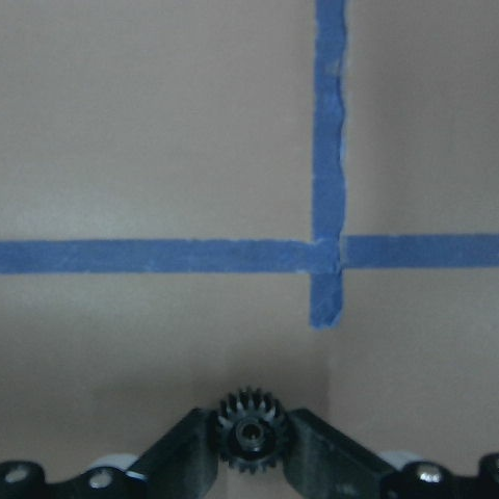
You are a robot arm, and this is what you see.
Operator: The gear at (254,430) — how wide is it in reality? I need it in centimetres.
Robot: 2.0 centimetres.
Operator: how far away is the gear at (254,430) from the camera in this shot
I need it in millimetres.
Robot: 134 millimetres.
